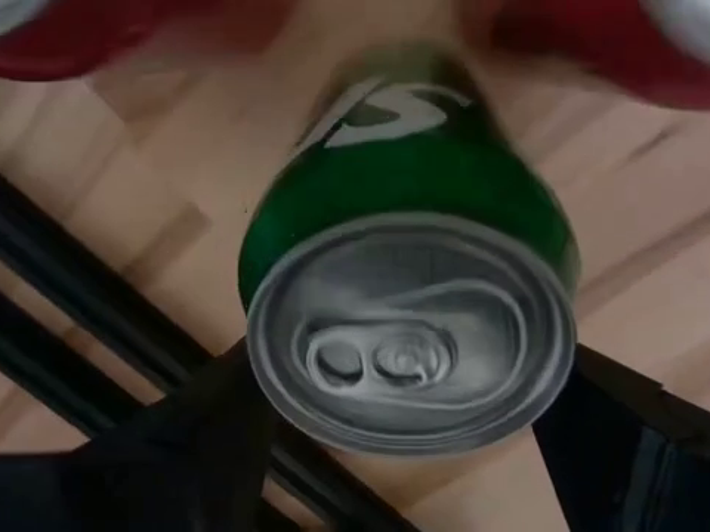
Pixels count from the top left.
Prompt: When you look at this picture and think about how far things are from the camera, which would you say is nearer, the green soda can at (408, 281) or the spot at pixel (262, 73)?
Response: The green soda can at (408, 281), by the look of it.

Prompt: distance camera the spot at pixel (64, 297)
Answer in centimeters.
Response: Around 21.0 cm.

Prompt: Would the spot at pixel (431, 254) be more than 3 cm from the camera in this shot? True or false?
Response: True.

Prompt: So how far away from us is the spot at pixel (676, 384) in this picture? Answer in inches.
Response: About 8.9 in from the camera.

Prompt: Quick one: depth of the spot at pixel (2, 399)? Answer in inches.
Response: Its depth is about 10.2 in.

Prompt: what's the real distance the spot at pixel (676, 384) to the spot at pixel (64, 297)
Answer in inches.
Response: Somewhere around 11.2 in.

